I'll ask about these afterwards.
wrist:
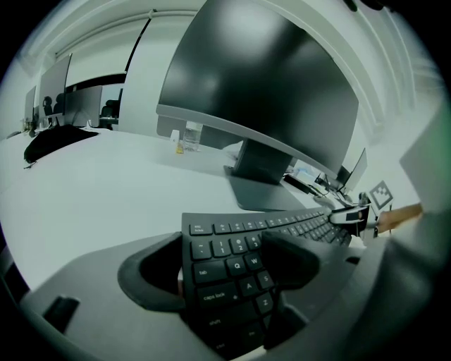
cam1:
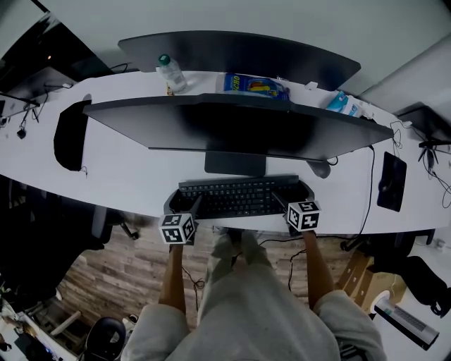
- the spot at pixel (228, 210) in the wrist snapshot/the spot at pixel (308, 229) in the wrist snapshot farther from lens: The spot at pixel (228, 210) in the wrist snapshot
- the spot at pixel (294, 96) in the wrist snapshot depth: 0.15 m
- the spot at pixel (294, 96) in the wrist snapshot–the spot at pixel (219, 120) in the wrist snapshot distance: 0.16 m
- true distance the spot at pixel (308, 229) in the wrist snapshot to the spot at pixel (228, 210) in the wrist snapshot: 0.12 m
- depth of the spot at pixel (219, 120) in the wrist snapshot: 0.16 m
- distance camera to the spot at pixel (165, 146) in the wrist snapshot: 0.38 m
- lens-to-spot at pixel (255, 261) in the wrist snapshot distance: 0.07 m
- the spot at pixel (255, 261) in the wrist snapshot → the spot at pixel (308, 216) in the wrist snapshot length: 0.13 m
